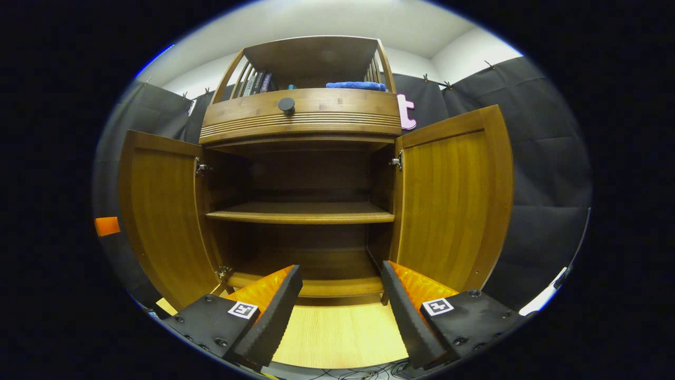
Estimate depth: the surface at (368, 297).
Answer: Around 54.3 cm
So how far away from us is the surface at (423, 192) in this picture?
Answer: Around 31.4 cm
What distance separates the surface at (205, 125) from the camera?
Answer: Around 32.8 cm
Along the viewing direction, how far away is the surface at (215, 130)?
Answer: Around 33.6 cm
